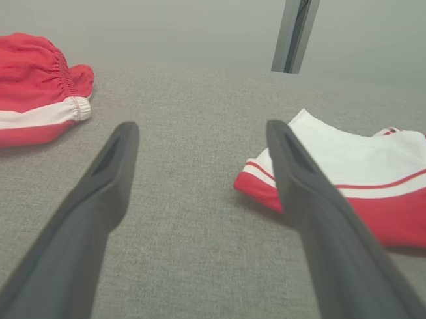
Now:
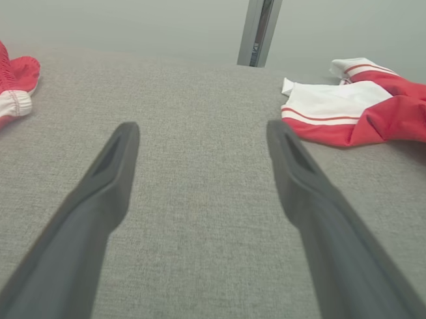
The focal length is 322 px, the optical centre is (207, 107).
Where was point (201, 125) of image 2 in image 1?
[249, 130]
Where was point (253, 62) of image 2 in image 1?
[287, 68]
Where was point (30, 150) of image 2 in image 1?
[92, 152]
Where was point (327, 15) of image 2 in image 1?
[364, 20]
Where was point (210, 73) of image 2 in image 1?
[252, 80]
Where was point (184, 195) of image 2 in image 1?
[239, 198]
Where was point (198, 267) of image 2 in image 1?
[258, 267]
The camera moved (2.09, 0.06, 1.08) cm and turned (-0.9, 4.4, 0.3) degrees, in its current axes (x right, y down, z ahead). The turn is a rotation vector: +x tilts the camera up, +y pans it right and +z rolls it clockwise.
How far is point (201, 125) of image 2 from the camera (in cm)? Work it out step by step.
In image 1: (249, 130)
Lens distortion: small
Without the rotation = (249, 130) rotated by (0.9, -4.4, -0.3) degrees = (224, 125)
Parallax in x = 224 - 201 = 23 px
Pixels from centre = 224 - 207 = 17 px
Depth = (focal length * move right - pixels from centre * move ahead) / parallax = (322 * 2.09 - 17 * 1.08) / 23 = (672.98 - 18.36) / 23 = 654.62 / 23 = 28.5 cm
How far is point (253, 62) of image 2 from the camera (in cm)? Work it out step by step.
In image 1: (287, 68)
Lens distortion: small
Without the rotation = (287, 68) rotated by (0.9, -4.4, -0.3) degrees = (261, 63)
Parallax in x = 261 - 253 = 8 px, too small to triangulate
Depth by eye ~ 75.8 cm
